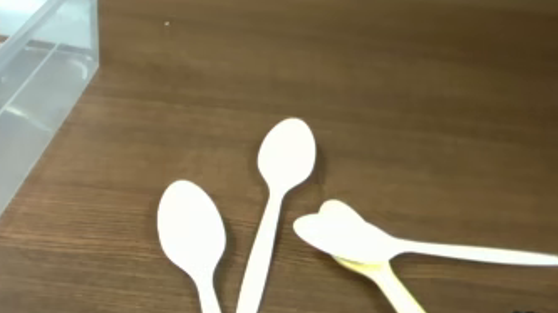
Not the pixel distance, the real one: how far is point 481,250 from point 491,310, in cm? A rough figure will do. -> approximately 4 centimetres
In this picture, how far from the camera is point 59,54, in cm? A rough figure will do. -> approximately 34 centimetres
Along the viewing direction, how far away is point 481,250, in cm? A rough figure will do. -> approximately 34 centimetres
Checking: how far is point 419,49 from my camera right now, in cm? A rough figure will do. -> approximately 54 centimetres
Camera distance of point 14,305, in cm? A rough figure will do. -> approximately 27 centimetres
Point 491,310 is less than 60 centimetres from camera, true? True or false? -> true
